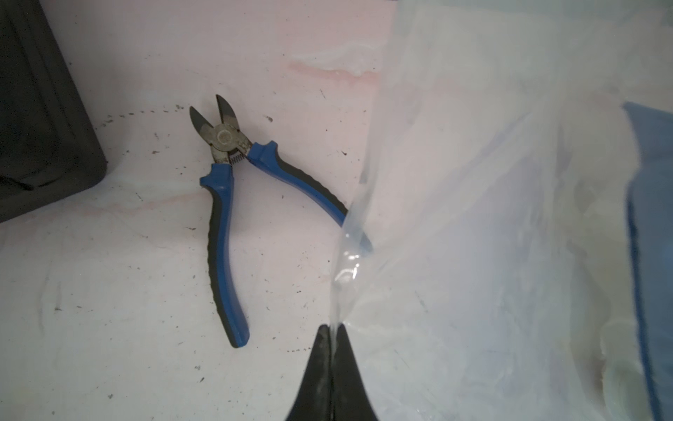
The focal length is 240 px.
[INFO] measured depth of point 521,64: 23.8 centimeters
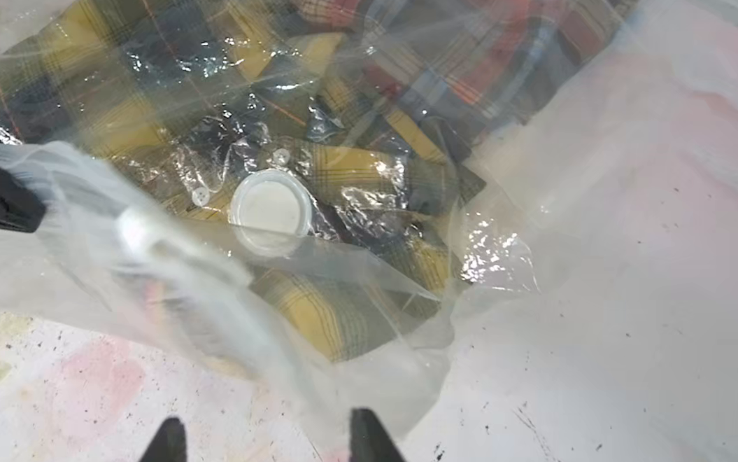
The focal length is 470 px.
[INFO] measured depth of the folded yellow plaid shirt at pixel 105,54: 31.8 centimeters
